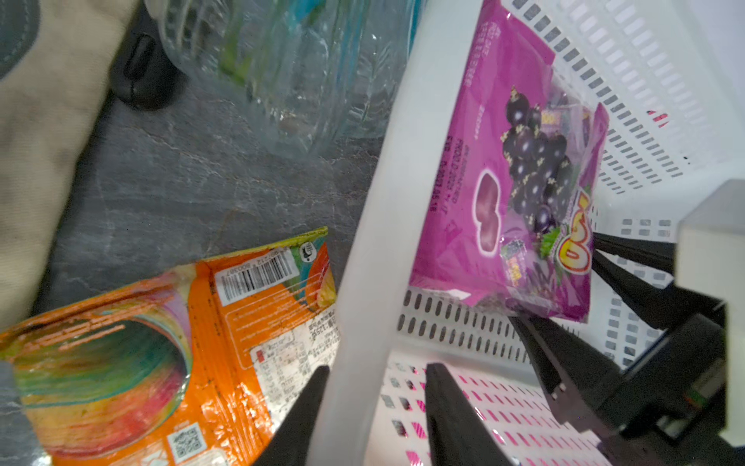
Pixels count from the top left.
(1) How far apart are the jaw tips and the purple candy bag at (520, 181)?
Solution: 11 cm away.
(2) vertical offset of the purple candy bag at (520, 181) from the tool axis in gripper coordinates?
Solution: You'd move 5 cm up.
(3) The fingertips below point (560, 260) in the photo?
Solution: Yes.
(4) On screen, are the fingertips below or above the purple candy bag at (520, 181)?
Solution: The fingertips appear below the purple candy bag at (520, 181) in the camera image.
